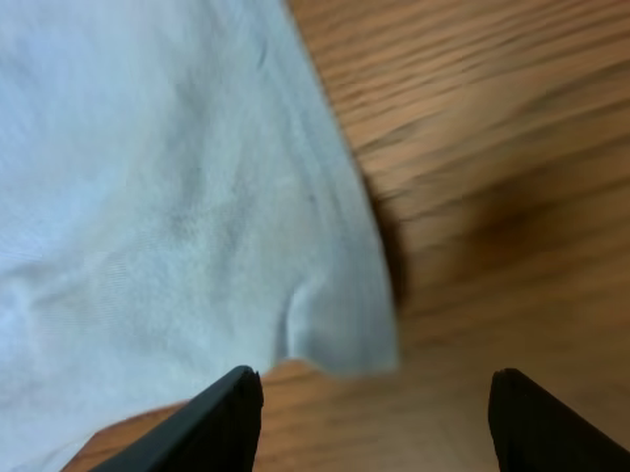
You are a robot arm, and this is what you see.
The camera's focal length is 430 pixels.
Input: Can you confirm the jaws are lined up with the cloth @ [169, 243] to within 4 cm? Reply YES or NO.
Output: NO
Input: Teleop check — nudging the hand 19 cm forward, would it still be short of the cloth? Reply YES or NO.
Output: NO
